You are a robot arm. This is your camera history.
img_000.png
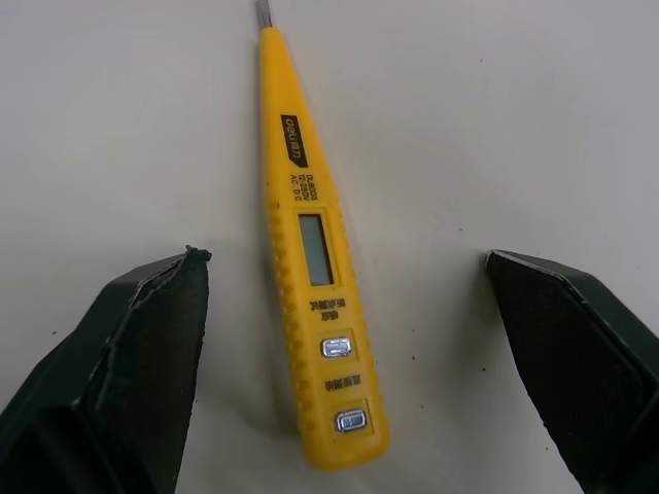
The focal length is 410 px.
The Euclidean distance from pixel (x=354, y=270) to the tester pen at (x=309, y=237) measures 1.5 cm.
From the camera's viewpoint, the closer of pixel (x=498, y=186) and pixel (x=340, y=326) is pixel (x=340, y=326).
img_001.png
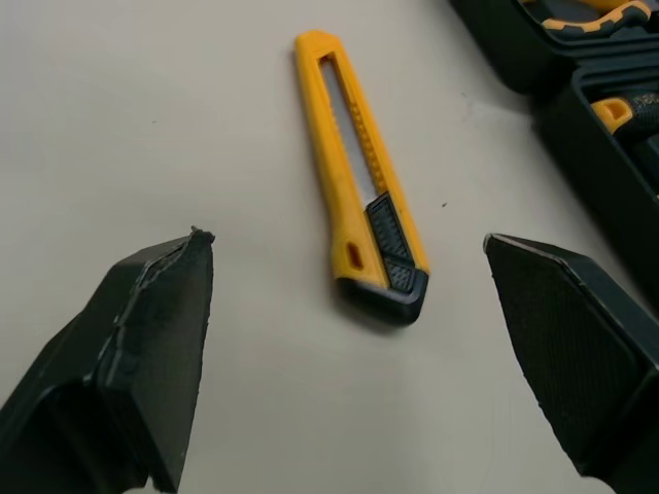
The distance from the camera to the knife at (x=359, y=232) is 14.1 cm.
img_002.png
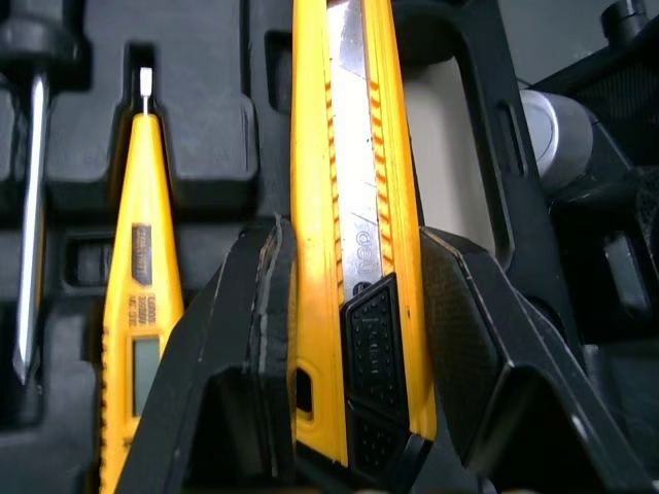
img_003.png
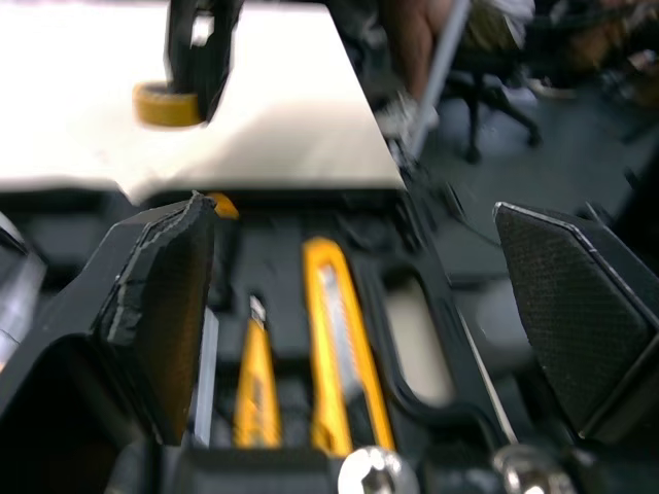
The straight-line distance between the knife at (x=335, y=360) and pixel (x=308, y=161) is 20.4 cm.
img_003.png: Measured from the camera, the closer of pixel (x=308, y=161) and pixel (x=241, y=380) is pixel (x=241, y=380).
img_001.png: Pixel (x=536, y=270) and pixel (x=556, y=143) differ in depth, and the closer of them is pixel (x=536, y=270).
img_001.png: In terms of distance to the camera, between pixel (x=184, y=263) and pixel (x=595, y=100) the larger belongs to pixel (x=595, y=100).
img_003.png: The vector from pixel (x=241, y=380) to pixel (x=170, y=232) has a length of 15.0 cm.
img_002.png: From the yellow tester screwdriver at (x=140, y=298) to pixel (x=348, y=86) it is 7.3 cm.
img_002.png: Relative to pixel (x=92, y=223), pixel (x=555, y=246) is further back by 2.5 cm.
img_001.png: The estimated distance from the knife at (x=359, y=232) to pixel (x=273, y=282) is 3.5 cm.
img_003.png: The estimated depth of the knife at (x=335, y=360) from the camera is 21.1 cm.
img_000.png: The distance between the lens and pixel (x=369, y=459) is 7.9 cm.
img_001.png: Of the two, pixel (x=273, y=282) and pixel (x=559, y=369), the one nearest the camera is pixel (x=559, y=369).
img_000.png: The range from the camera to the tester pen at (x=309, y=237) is 9.1 cm.
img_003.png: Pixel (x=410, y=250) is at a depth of 26.9 cm.
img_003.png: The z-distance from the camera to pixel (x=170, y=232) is 6.9 cm.
